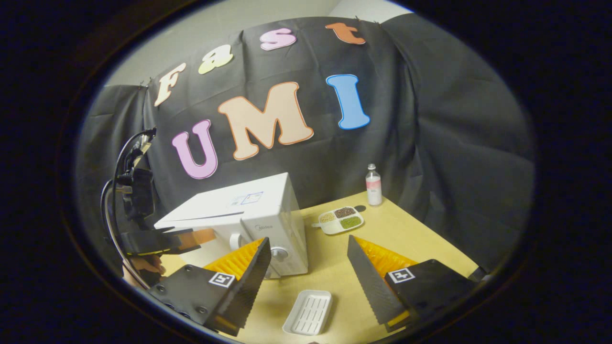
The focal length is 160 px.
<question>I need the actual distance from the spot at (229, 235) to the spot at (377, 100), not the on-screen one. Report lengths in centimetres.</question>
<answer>around 78.9 cm</answer>
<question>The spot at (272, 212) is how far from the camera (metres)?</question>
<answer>around 0.268 m</answer>
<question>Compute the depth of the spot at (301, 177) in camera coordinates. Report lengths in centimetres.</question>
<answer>around 67.1 cm</answer>
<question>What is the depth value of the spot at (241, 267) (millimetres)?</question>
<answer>around 84 mm</answer>
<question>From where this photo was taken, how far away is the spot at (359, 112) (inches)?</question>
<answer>around 23.4 in</answer>
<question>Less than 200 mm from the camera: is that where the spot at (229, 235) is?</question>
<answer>nope</answer>
